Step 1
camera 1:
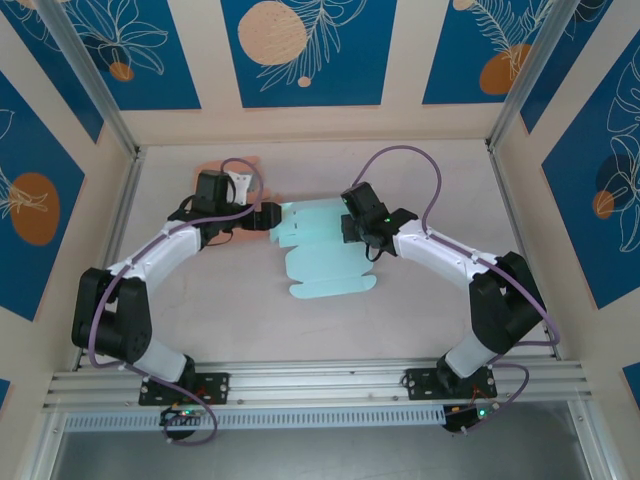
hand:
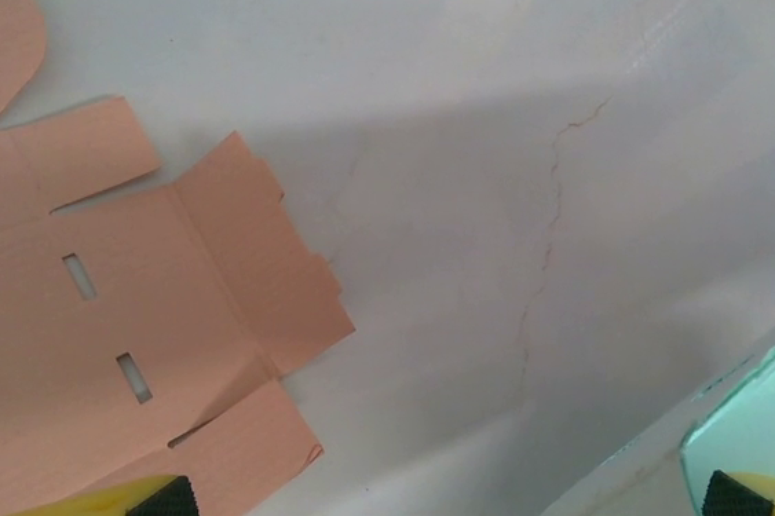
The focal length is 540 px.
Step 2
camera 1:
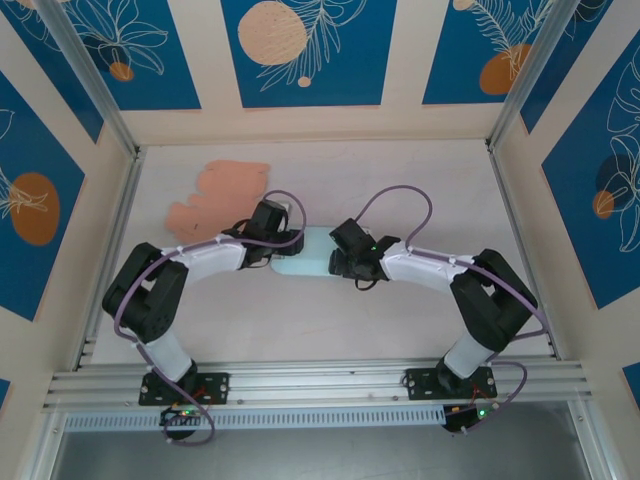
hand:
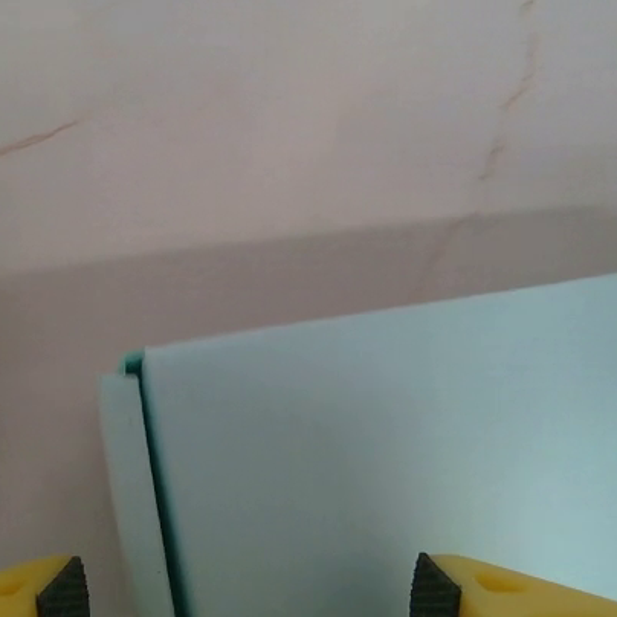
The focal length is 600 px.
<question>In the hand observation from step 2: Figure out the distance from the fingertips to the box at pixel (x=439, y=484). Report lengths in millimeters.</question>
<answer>42 millimeters in a straight line.</answer>
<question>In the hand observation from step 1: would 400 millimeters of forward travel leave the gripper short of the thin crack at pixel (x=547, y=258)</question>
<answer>No</answer>
